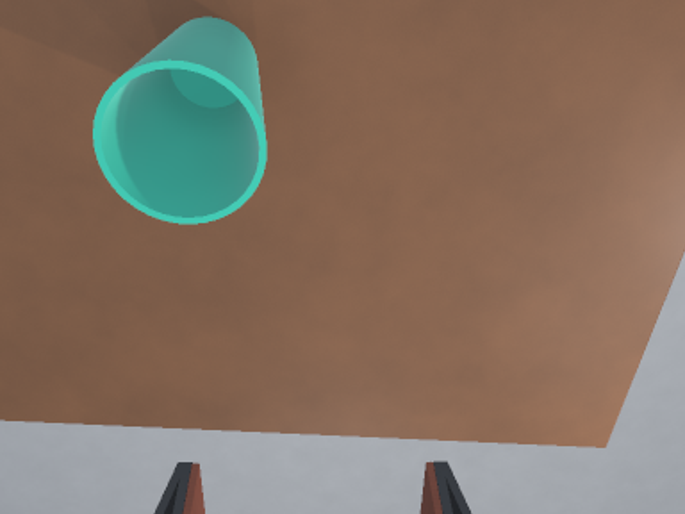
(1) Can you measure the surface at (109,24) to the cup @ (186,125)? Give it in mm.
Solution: 62 millimeters
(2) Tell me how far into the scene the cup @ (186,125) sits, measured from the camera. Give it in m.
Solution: 0.370 meters
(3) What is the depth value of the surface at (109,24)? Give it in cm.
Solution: 37.3 centimeters
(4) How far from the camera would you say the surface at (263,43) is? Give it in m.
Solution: 0.381 meters
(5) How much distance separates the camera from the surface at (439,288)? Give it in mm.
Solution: 458 millimeters
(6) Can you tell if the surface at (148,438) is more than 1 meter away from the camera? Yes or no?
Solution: yes
